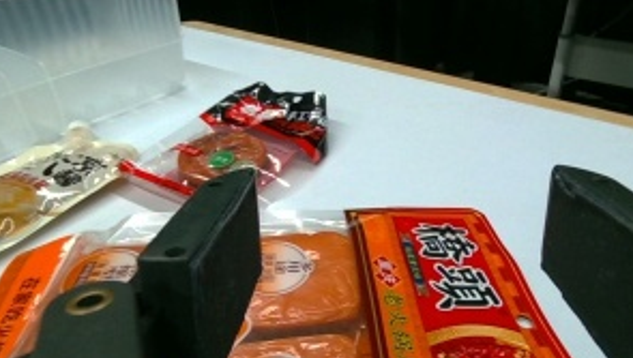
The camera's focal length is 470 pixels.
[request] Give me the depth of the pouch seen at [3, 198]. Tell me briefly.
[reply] 0.309 metres, roughly.
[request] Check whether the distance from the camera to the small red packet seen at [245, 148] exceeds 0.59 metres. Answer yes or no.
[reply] no
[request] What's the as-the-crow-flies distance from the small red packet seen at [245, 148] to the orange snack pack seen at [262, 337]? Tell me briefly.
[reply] About 0.163 metres, straight-line.
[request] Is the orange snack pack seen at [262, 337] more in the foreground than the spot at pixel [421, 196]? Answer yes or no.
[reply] yes
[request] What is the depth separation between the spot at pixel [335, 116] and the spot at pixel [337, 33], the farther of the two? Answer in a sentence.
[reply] The spot at pixel [337, 33] is farther by 1.369 metres.
